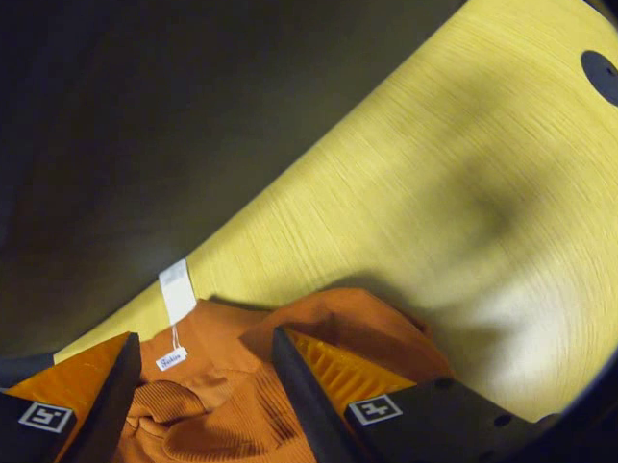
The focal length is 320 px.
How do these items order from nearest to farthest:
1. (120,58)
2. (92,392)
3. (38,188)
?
(92,392), (120,58), (38,188)

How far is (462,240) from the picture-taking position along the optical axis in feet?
0.65

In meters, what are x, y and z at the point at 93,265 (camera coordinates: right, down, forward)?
(-0.193, 0.041, 0.232)

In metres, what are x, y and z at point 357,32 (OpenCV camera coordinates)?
(0.047, -0.152, 0.175)

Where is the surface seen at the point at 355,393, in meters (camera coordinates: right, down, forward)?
(0.021, 0.063, 0.095)

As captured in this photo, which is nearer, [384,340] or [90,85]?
[90,85]

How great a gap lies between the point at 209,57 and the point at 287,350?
0.17 metres

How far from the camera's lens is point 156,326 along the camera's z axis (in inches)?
13.02

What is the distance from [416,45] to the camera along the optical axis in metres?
0.23

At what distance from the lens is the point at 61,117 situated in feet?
0.33

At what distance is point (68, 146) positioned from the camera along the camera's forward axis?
11.8 centimetres

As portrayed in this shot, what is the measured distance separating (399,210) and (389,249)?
32 mm

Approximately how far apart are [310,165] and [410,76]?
0.14 metres

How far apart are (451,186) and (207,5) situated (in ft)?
0.65

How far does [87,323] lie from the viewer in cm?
36.6

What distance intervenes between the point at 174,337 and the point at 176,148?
235 mm

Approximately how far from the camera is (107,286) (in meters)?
0.29

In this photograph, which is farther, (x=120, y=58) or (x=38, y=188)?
(x=38, y=188)

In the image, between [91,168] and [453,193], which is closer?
[91,168]

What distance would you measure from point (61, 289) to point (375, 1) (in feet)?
1.31

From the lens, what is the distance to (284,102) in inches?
7.84

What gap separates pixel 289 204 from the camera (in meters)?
0.28

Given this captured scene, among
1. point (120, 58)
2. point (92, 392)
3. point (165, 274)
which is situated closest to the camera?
point (92, 392)
